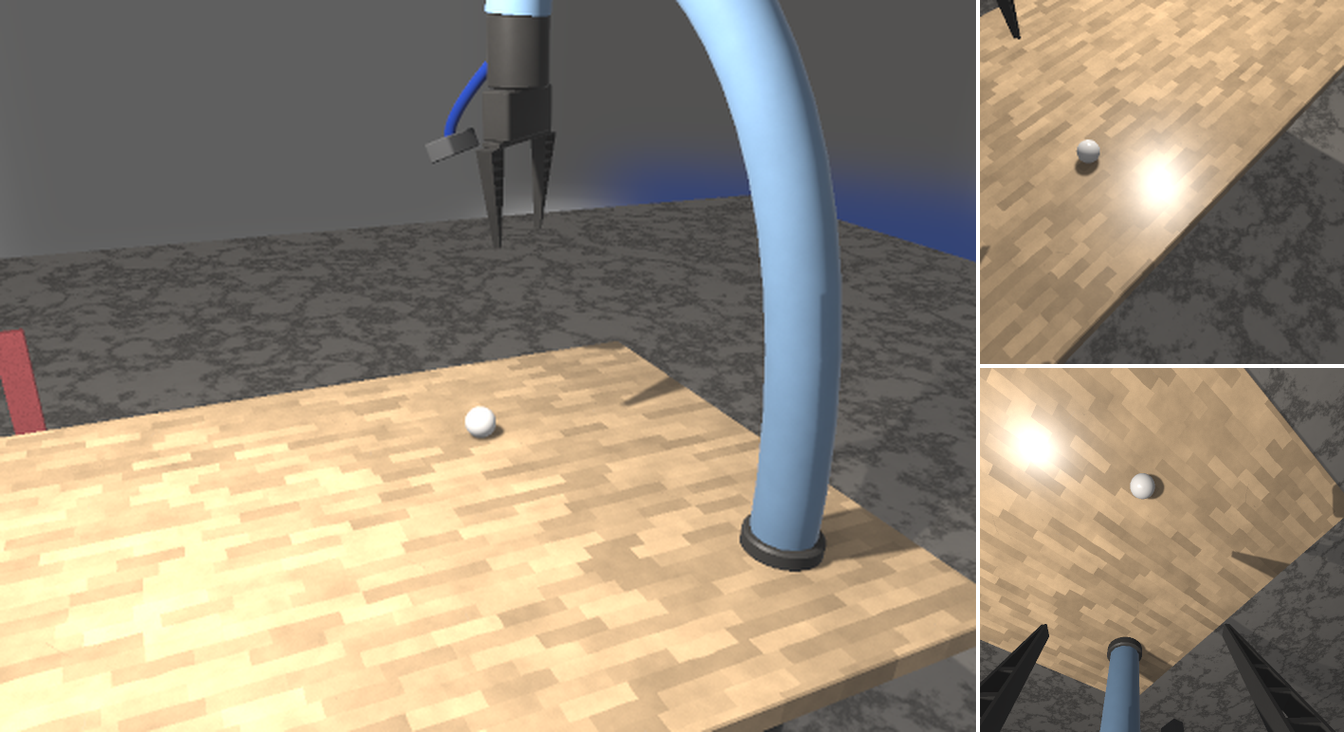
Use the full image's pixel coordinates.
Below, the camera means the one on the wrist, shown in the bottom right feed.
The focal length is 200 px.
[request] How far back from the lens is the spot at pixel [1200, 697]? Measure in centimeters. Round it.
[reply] 215 cm.
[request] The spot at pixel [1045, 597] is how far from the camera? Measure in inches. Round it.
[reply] 17 in.
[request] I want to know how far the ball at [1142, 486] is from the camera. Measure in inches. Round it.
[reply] 13 in.
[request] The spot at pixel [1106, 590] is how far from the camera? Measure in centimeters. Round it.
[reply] 44 cm.
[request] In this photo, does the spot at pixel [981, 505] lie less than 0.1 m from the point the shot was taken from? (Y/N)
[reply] N.
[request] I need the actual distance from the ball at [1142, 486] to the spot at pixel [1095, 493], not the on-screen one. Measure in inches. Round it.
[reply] 4 in.
